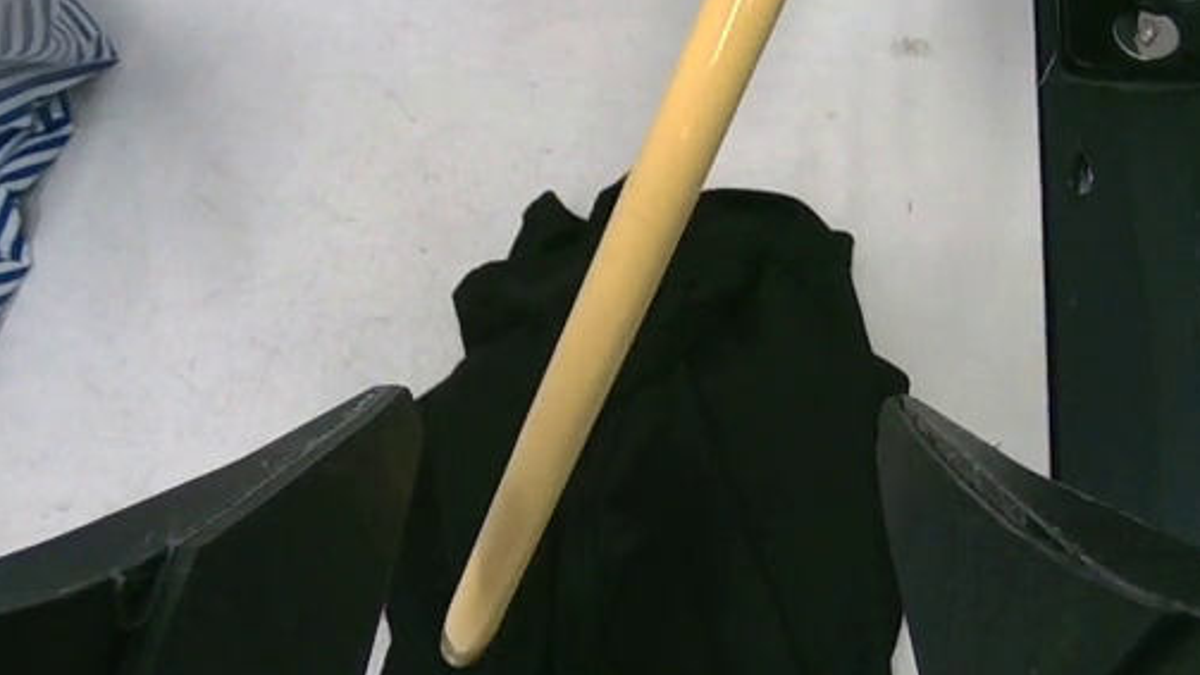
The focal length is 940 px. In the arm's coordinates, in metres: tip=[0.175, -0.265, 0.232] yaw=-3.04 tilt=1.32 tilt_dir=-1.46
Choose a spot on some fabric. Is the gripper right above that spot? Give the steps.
Fabric: pixel (688, 661)
Spot straight below the gripper: (694, 578)
Offset right in the image ≈ -0.002 m
Offset up in the image ≈ -0.025 m
Image right, in the arm's axes = (cos(yaw), sin(yaw)) = (cos(-3.04), sin(-3.04)) = (-0.995, -0.101)
Image up, in the arm's axes = (-sin(yaw), cos(yaw)) = (0.101, -0.995)
Move = offset right * image right + offset up * image up = -0.002 * (-0.995, -0.101) + (-0.025) * (0.101, -0.995) = (-0.001, 0.025) m
Target = tip + move = (0.175, -0.265) + (-0.001, 0.025) = (0.174, -0.240) m
Length of the move = sqrt((-0.001)^2 + 0.025^2) = 0.025 m
Lined up (within 0.02 m)? 0.025 >= 0.02, so no
